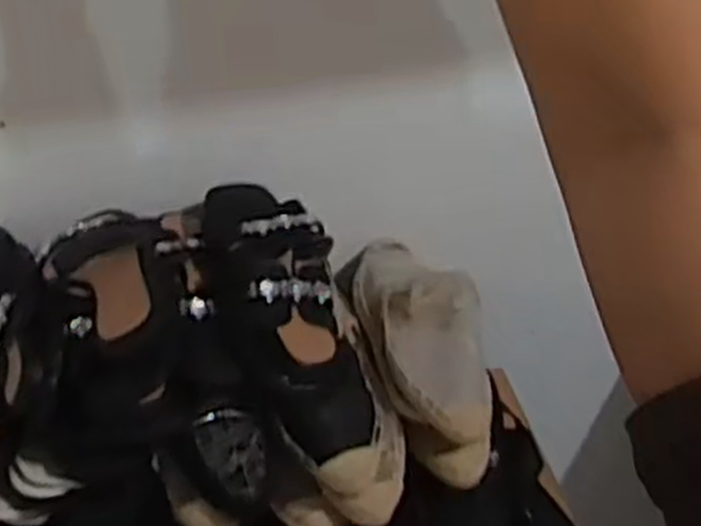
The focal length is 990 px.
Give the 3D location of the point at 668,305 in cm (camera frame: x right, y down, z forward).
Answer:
(9.0, 1.2, 27.8)

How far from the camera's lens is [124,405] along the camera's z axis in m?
0.787

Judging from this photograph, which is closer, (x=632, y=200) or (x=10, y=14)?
(x=632, y=200)

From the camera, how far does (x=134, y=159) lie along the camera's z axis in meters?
0.949

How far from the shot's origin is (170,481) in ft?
2.905

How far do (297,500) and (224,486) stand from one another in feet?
0.269

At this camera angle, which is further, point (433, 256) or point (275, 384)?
point (433, 256)

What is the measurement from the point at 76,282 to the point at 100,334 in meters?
0.102

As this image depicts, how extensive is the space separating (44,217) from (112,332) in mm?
248

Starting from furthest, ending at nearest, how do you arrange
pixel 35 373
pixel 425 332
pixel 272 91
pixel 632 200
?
pixel 272 91, pixel 425 332, pixel 35 373, pixel 632 200

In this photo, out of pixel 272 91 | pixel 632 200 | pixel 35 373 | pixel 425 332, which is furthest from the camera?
pixel 272 91

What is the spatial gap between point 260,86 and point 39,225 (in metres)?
0.264

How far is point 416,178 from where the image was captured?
3.437 ft

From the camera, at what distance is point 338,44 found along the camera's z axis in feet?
3.301

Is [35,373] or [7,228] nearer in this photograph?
[35,373]

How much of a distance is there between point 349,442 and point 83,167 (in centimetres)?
37.3

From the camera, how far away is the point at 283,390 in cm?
82.4

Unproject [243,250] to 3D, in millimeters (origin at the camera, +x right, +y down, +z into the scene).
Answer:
(-96, -11, 889)

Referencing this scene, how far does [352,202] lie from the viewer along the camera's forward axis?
1068 mm

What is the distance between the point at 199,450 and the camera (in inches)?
32.79

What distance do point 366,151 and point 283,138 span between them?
89 mm

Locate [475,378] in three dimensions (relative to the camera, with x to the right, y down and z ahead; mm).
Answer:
(109, 101, 863)

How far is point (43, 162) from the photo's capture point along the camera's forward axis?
3.079ft
